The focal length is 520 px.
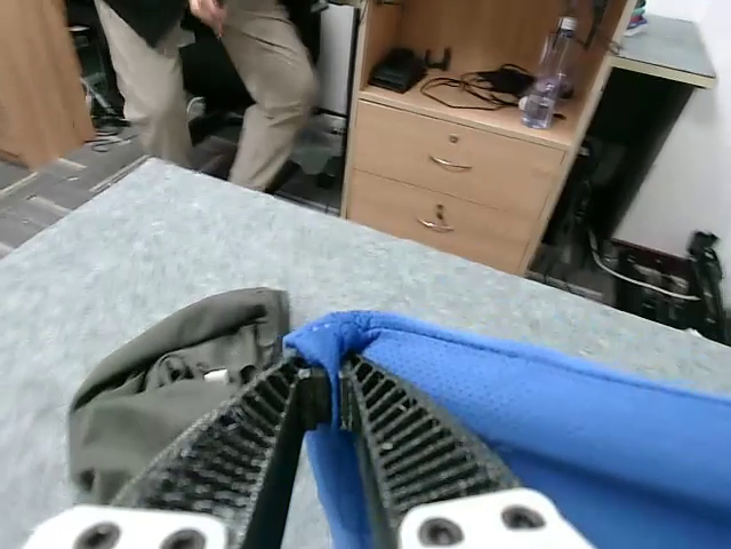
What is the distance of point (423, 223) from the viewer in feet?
4.461

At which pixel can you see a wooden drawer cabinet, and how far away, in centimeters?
(480,172), 120.4 centimeters

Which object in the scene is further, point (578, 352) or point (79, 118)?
point (79, 118)

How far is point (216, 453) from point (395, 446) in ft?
0.103

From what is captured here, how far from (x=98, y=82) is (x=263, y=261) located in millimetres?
2066

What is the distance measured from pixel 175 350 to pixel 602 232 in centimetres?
135.9

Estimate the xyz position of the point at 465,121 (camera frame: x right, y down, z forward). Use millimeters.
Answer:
(251, -324, 1151)

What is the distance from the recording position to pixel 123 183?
711 millimetres

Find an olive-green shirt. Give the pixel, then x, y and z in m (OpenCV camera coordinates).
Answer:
(173, 379), at (-0.161, 0.099, 0.467)

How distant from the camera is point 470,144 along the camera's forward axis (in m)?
1.179

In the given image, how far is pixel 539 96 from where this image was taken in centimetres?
113.4

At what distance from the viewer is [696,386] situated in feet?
1.574

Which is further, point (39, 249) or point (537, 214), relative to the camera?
point (537, 214)

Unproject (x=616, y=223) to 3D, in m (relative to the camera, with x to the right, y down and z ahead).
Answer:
(0.740, -0.125, 1.461)

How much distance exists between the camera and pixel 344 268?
591mm

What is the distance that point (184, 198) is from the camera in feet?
2.260

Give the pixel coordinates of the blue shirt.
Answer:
(548, 413)

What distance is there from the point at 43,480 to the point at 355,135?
3.431 ft

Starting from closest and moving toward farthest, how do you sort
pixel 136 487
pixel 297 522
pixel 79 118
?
pixel 136 487 < pixel 297 522 < pixel 79 118

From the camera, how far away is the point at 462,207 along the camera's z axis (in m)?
1.285
